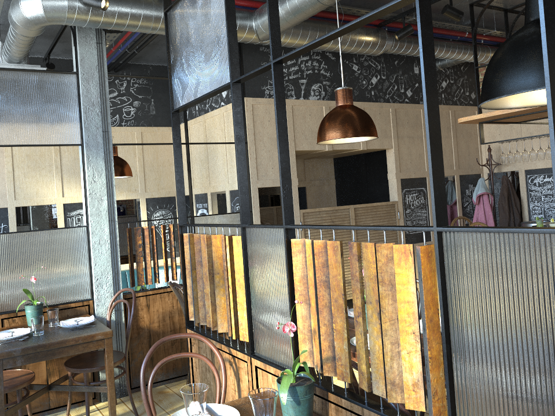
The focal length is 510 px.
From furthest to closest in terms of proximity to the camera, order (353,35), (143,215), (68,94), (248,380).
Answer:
(143,215)
(353,35)
(68,94)
(248,380)

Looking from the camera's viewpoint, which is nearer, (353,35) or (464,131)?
(353,35)

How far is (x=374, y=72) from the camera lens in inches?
231

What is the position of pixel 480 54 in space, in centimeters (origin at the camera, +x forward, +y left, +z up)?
(597, -229, 175)

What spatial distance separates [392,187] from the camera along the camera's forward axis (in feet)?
19.8

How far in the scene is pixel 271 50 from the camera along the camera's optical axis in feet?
6.69

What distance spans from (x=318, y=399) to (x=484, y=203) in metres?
5.11

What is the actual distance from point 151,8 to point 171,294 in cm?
237

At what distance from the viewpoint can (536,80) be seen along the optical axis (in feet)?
6.35

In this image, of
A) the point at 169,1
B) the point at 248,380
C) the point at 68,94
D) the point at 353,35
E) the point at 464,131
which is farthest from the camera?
the point at 464,131

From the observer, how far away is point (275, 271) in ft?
7.10

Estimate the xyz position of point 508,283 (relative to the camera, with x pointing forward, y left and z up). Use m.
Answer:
(1.31, -0.56, -0.18)

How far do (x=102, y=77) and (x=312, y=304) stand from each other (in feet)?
9.87

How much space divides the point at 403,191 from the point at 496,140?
1.60 metres

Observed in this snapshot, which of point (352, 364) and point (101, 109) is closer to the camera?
point (352, 364)

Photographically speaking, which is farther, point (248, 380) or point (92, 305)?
point (92, 305)

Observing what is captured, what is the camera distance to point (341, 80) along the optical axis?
5.59m

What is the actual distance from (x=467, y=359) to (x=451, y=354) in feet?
0.17

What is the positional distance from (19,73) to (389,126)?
394 cm

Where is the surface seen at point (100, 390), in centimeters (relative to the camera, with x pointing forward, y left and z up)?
(342, 120, -124)

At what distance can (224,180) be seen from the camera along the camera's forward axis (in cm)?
535

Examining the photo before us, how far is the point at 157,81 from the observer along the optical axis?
625cm

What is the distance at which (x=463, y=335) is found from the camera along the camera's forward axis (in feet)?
4.68
